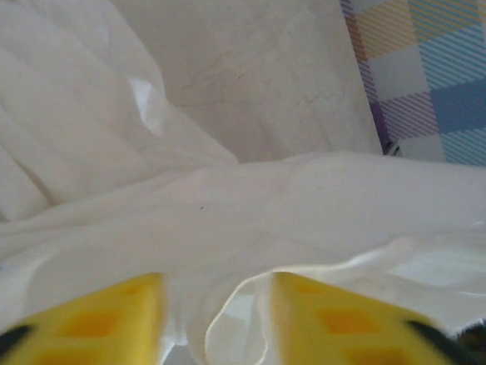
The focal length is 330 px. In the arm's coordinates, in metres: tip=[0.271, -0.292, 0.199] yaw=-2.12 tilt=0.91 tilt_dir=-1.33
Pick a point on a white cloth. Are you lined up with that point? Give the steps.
White cloth: at (89, 187)
Going straight down, the gripper lands at: (83, 256)
Gap right in the picture ≈ 0.007 m
Gap up in the picture ≈ 0.037 m
Picture right, in the arm's axes = (cos(yaw), sin(yaw)) = (cos(-2.12), sin(-2.12)) = (-0.522, -0.853)
Picture up, in the arm's axes = (-sin(yaw), cos(yaw)) = (0.853, -0.522)
Move = gap right · picture right + gap up · picture up = 0.007 · (-0.522, -0.853) + 0.037 · (0.853, -0.522) = (0.028, -0.025) m
Goal = tip + move = (0.271, -0.292) + (0.028, -0.025) = (0.299, -0.317) m
Length of the move = √(0.028² + (-0.025)²) = 0.038 m
Lined up (within 0.02 m)? 0.038 ≥ 0.02, so no
